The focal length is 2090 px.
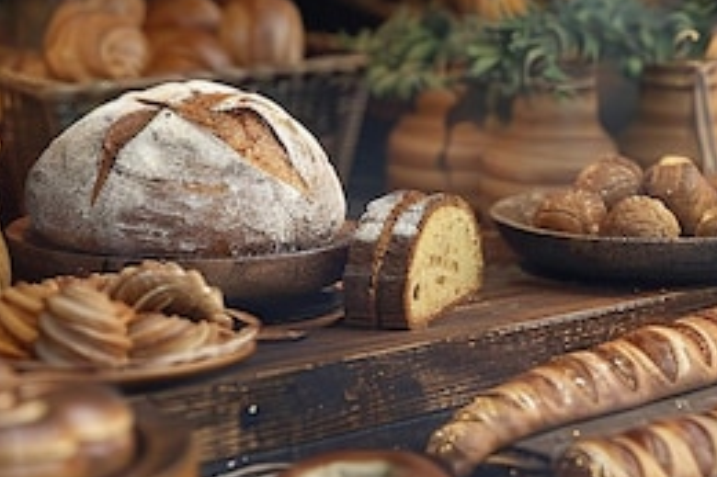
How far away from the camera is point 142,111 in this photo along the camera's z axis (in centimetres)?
263

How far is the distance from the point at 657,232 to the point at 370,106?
953mm

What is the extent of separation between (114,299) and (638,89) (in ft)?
3.92

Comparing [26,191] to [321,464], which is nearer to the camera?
[321,464]

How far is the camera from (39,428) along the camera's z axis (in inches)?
70.0

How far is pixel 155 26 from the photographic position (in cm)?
408

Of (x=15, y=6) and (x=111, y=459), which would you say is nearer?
(x=111, y=459)

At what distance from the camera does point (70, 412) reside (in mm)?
1818

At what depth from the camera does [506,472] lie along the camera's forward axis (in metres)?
2.39

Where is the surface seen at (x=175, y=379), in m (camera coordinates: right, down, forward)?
(-0.20, 0.15, 2.31)

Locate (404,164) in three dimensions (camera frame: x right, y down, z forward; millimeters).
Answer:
(71, -117, 3294)

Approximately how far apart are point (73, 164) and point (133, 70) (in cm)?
120

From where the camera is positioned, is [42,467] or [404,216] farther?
[404,216]

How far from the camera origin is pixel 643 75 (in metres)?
3.27

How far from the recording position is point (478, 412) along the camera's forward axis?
2.43m

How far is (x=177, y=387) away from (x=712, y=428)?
0.60 metres

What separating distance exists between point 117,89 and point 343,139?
399 mm

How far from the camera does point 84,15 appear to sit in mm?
3923

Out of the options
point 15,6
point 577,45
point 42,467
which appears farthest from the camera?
point 15,6

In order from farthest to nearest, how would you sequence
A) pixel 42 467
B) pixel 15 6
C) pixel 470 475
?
pixel 15 6
pixel 470 475
pixel 42 467

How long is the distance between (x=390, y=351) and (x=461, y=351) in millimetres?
123

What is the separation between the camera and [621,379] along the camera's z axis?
252 centimetres

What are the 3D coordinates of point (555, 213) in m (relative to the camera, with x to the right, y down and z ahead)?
(0.27, -0.03, 2.91)
